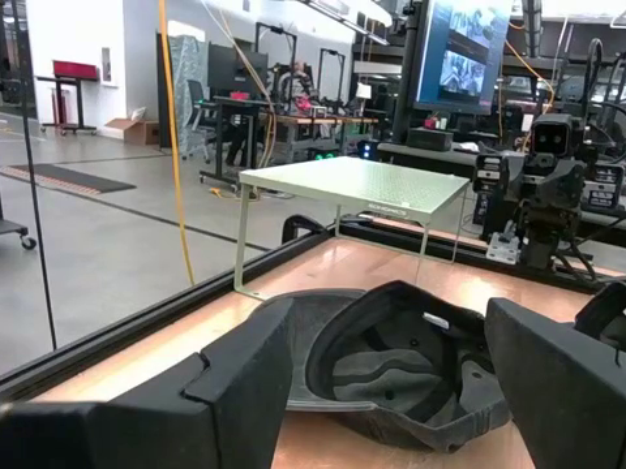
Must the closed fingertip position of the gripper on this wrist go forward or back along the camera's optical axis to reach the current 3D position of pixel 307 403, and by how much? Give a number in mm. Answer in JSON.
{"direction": "forward", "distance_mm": 198}

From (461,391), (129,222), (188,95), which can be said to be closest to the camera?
(461,391)

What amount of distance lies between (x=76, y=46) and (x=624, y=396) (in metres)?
7.423

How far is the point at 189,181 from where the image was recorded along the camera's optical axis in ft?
15.883

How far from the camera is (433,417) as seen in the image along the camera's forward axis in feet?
1.129

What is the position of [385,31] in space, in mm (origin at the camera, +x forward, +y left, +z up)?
(5562, -969, 2698)

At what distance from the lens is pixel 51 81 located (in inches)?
244.51

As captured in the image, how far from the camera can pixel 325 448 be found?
12.42 inches

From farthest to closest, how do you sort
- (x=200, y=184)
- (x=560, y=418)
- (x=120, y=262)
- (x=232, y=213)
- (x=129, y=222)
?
(x=200, y=184) → (x=232, y=213) → (x=129, y=222) → (x=120, y=262) → (x=560, y=418)

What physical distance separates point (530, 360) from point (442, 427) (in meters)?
0.236

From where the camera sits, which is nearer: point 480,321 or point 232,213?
point 480,321

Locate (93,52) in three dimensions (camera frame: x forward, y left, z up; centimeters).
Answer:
(618.2, 305.7, 254.5)

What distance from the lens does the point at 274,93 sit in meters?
4.954

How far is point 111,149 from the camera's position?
601.1 cm

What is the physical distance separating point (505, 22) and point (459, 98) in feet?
1.539

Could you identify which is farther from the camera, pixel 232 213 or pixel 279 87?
pixel 279 87

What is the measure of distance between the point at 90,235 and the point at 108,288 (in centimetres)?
88.0

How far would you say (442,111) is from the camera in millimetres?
1285

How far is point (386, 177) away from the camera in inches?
23.72

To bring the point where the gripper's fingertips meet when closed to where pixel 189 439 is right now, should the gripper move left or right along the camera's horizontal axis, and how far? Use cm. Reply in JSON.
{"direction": "left", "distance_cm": 3.5}

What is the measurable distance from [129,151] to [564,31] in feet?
18.411

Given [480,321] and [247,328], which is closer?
[247,328]

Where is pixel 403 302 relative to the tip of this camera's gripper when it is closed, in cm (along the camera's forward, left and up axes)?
(30.8, -7.1, -4.8)

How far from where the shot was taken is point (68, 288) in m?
2.313

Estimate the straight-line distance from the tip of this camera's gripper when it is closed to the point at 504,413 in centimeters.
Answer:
24.1

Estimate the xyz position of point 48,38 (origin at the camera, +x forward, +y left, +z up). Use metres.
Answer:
(6.100, 3.595, 2.686)

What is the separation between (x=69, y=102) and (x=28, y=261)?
186.98 inches
